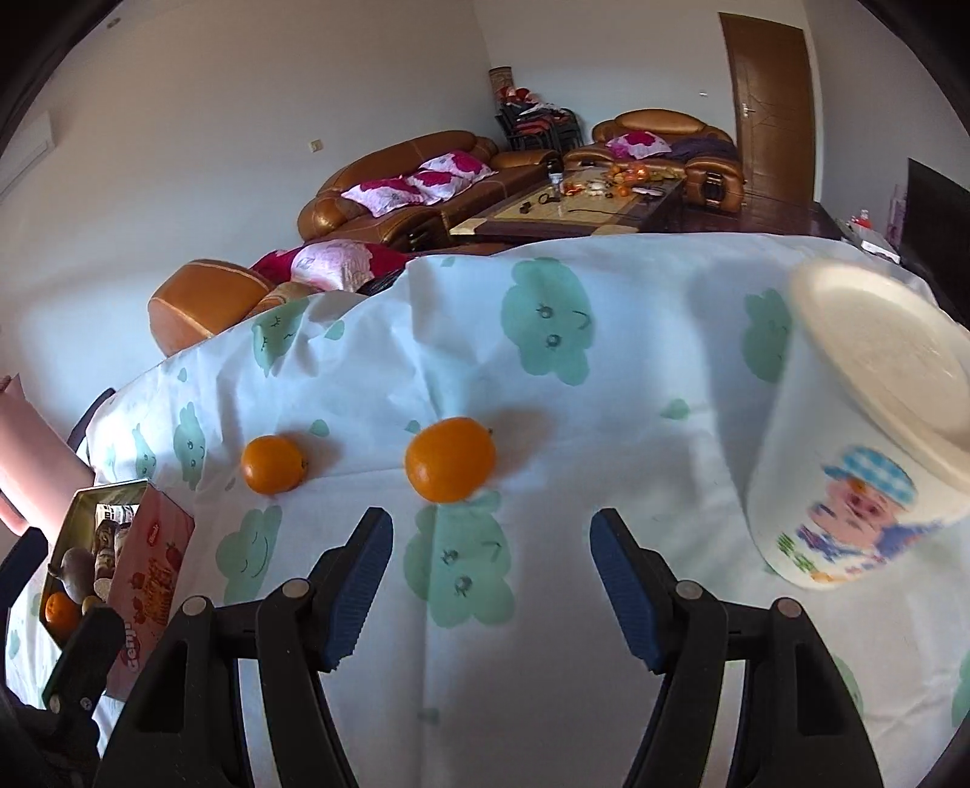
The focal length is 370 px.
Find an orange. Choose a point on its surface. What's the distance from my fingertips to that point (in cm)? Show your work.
Where the fingertips would meet: at (492, 520), depth ≈ 12.9 cm
Orange: at (449, 458), depth ≈ 15.2 cm
Forward = object depth − fingertip depth = 15.2 − 12.9 = 2.3 cm
Right of the fingertips ≈ -1.7 cm
Down from the fingertips ≈ -2.0 cm
Straight-line distance = √(forward² + right² + down²) = √(2.3² + (-1.7)² + (-2.0)²) = 3.5 cm
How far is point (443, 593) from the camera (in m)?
0.134
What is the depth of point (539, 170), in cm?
256.0
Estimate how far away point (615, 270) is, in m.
0.165
